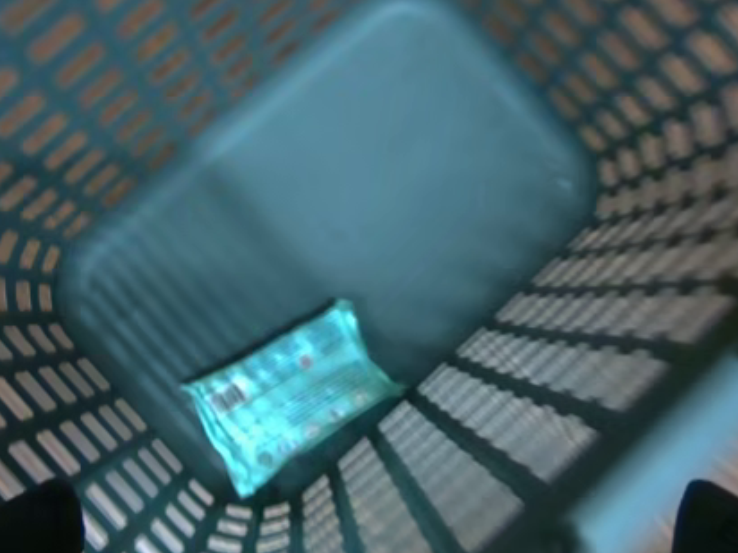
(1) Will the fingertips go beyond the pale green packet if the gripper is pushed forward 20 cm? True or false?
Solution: False.
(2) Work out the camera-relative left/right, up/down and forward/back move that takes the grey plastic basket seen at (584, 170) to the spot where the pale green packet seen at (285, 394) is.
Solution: 21.2 cm to the left, 15.7 cm down, 3.6 cm back.
